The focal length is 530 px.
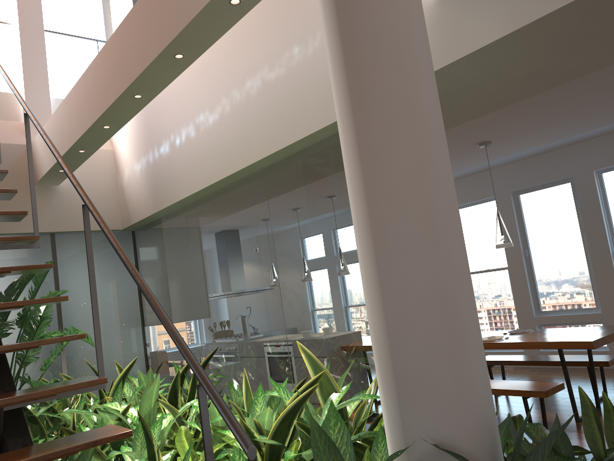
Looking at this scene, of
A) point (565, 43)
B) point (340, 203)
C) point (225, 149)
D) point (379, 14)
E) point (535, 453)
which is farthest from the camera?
point (225, 149)

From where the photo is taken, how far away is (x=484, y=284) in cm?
762

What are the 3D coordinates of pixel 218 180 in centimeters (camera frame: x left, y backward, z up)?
(64, -383, 36)

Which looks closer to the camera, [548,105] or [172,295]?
[548,105]

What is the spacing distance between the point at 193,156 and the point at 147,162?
0.87 metres

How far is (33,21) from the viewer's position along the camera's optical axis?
17.0 feet

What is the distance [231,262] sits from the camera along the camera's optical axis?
401 centimetres

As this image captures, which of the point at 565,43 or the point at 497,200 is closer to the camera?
the point at 565,43

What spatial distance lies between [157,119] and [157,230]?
1.05 metres

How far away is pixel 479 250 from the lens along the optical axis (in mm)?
7702

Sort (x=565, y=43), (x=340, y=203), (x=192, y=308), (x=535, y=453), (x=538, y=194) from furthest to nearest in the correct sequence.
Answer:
(x=538, y=194) > (x=192, y=308) > (x=340, y=203) > (x=565, y=43) > (x=535, y=453)

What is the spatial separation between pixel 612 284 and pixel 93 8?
738 cm

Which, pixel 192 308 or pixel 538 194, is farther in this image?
pixel 538 194

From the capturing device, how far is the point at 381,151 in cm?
154

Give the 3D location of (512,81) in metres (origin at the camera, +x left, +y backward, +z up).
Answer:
(-1.02, -2.63, 0.74)

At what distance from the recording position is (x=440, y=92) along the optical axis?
8.68ft

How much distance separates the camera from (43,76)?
514 centimetres

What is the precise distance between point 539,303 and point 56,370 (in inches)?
227

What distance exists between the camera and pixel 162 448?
114 inches

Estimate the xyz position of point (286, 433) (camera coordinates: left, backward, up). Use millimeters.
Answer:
(85, -2237, -854)

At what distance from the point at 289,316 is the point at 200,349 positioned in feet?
4.27

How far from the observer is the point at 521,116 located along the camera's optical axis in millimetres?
4260

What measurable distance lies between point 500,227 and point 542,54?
8.90ft
